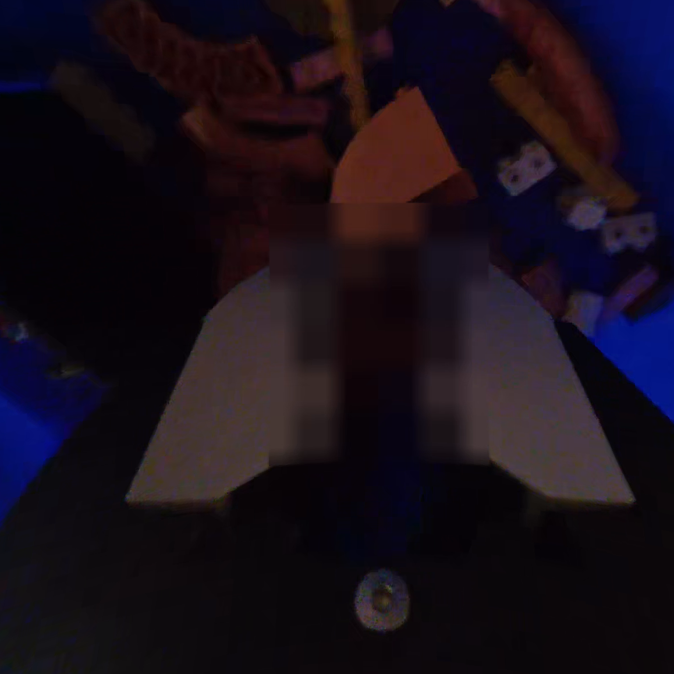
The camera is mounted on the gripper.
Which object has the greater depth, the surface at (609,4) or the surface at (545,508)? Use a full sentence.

As for the surface at (609,4) and the surface at (545,508), the farther away is the surface at (609,4).

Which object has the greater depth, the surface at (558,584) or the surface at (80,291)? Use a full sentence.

As for the surface at (558,584) and the surface at (80,291), the farther away is the surface at (80,291).

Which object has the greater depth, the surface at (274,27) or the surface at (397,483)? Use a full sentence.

As for the surface at (274,27) and the surface at (397,483), the farther away is the surface at (274,27).

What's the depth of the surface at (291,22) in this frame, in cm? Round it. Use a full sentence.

The estimated depth of the surface at (291,22) from the camera is 13 cm.

